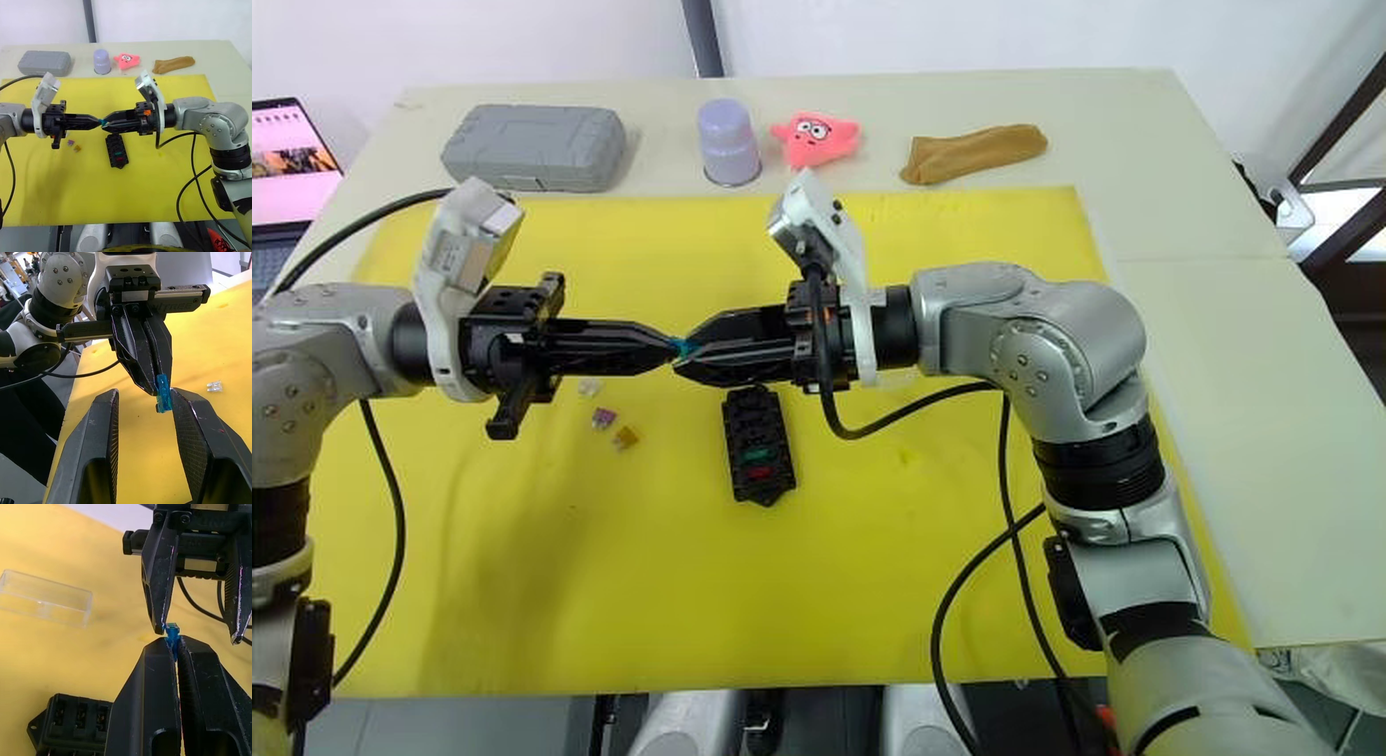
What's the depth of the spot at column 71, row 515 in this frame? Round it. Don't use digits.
nineteen inches
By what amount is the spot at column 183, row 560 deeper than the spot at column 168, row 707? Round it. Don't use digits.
four inches
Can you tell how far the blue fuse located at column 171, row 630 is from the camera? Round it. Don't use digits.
four inches
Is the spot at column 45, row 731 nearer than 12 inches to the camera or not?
yes
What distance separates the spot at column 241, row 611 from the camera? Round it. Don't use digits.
four inches
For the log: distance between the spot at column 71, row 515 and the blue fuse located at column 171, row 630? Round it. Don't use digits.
eighteen inches
